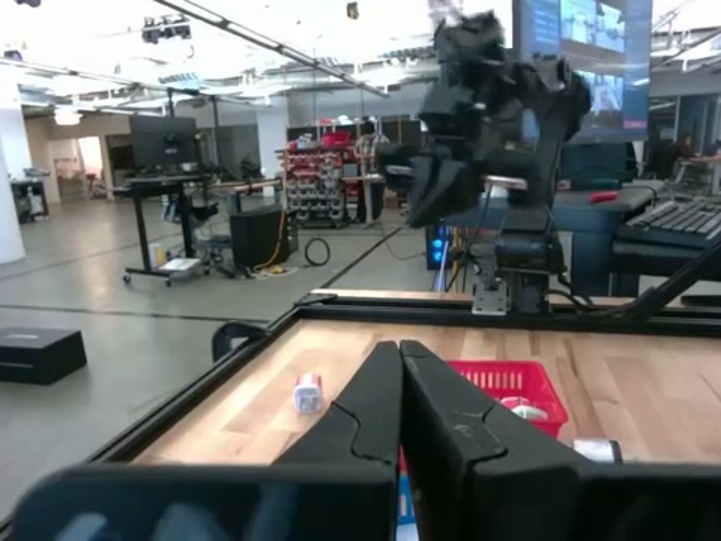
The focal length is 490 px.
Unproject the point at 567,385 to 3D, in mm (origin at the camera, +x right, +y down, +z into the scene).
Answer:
(230, 128, 542)

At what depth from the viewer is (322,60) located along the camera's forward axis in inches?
201.98

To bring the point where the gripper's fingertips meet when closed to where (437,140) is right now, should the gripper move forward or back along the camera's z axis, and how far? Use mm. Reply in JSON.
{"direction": "forward", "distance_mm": 404}

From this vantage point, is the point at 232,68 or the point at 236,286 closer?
the point at 236,286

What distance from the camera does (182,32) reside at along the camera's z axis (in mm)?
4928

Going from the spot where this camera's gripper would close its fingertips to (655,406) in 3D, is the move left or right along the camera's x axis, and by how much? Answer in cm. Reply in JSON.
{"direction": "right", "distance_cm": 29.0}

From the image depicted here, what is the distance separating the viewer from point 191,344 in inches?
113.32

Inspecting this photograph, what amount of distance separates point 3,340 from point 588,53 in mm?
3028

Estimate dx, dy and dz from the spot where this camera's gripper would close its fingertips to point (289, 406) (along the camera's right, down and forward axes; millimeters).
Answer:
(-86, 128, 416)

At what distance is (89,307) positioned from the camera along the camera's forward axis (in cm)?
366.4

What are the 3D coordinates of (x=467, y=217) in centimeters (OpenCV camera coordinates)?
(24.0, -11.9, 109.5)

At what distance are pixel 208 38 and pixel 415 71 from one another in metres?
2.201

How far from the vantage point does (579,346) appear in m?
0.641

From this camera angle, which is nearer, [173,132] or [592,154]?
[592,154]

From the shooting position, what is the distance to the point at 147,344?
2.908m

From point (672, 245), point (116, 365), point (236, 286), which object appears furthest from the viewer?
point (236, 286)

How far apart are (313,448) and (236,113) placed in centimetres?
571.7

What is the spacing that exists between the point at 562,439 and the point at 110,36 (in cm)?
580.4

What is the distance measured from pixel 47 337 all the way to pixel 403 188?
9.035 feet

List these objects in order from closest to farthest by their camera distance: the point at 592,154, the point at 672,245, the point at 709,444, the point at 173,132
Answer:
the point at 709,444 → the point at 672,245 → the point at 592,154 → the point at 173,132

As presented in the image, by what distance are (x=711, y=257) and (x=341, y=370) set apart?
1.684 feet

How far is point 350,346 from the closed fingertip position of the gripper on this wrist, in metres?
0.581

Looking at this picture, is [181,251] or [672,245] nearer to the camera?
[672,245]

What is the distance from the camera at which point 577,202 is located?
1.032 m

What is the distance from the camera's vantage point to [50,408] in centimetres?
223.6

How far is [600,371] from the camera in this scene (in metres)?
0.571

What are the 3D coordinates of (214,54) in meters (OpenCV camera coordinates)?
(-1.550, -2.274, 5.112)
